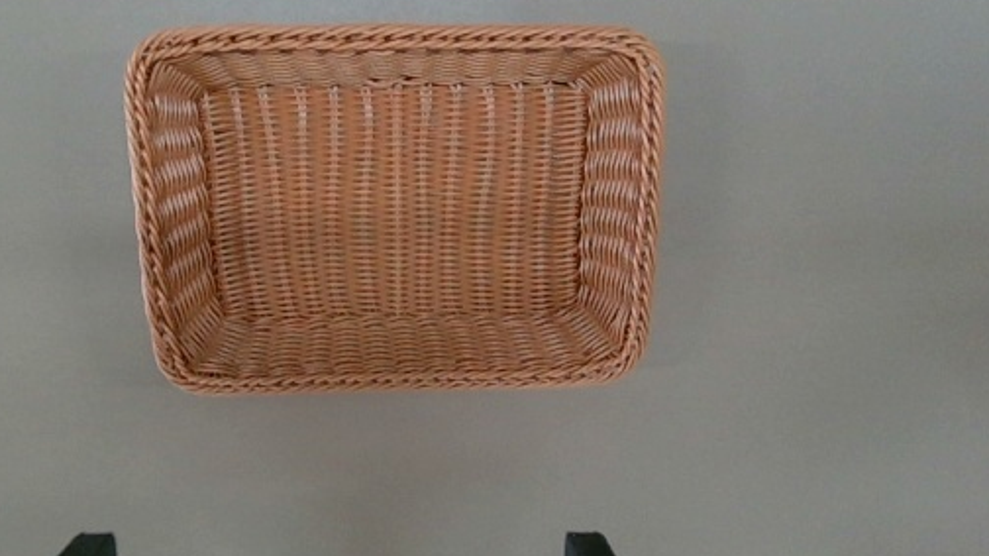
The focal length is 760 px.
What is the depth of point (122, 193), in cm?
54.7
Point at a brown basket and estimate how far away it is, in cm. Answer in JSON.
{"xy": [377, 205], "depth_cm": 55.3}
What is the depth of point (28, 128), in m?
0.533
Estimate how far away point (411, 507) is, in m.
0.625
